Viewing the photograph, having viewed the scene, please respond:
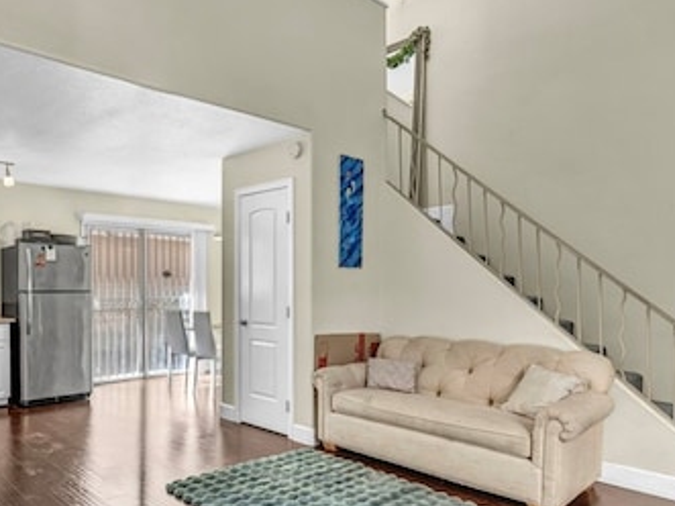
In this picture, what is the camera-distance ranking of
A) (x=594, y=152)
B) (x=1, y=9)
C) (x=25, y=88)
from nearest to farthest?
(x=1, y=9) → (x=25, y=88) → (x=594, y=152)

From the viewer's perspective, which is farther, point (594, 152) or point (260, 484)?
point (594, 152)

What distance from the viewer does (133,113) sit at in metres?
3.62

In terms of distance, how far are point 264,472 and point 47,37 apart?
294cm

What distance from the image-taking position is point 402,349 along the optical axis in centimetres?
432

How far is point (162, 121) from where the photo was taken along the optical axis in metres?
3.83

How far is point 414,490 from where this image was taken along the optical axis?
10.5ft

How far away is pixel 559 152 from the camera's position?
16.9ft

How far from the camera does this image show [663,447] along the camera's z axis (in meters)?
3.49

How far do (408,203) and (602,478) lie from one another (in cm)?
245

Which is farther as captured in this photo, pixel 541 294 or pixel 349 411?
pixel 541 294

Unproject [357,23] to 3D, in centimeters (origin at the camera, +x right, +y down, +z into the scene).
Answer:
(12, -198, 488)

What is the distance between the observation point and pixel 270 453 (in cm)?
383

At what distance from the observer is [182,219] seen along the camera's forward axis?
24.1 ft

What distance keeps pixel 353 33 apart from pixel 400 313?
8.07ft

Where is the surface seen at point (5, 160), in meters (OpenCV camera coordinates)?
(-3.21, -0.90, 4.69)

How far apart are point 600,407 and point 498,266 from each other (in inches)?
88.3

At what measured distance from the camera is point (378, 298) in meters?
4.83

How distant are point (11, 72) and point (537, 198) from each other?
4400mm

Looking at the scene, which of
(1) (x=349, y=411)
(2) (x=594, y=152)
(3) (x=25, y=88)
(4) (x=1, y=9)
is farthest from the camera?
(2) (x=594, y=152)

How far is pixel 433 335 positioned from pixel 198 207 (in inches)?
178

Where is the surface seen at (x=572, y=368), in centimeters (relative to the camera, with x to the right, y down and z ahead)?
(146, 76, 363)

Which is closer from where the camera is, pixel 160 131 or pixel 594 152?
pixel 160 131
